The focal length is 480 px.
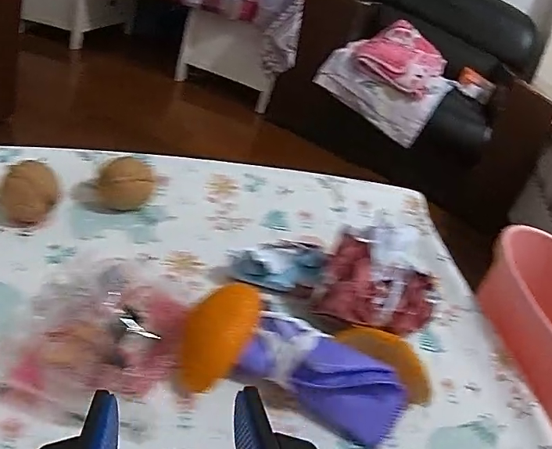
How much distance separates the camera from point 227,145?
1527 millimetres

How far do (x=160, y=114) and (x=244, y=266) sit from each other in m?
1.421

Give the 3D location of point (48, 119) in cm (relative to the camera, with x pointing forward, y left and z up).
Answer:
(134.7, 68.4, 34.2)

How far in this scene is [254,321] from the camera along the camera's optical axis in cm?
22.1

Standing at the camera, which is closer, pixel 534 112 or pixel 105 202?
pixel 105 202

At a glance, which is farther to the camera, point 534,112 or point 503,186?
point 503,186

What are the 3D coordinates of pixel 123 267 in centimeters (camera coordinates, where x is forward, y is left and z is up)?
(25.2, 8.2, -2.3)

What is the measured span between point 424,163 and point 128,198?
1.454 m

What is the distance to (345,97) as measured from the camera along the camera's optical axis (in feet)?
5.083

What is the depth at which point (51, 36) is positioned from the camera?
1968 millimetres

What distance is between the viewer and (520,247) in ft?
1.356

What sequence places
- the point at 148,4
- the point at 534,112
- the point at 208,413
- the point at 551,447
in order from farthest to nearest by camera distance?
the point at 148,4
the point at 534,112
the point at 551,447
the point at 208,413

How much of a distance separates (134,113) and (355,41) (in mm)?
799

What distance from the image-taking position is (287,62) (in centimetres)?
160.9

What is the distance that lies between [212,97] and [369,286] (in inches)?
65.46

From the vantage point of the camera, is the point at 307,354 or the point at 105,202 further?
the point at 105,202

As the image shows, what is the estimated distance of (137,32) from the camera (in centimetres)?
222.3

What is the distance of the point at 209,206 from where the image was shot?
32.5 centimetres

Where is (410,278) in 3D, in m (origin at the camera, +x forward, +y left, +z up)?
(0.277, -0.080, -0.030)

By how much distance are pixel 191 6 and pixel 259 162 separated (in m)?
0.669

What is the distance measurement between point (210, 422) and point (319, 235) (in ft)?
0.575

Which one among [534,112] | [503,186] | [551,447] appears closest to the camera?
[551,447]

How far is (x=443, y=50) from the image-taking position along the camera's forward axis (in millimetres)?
1775
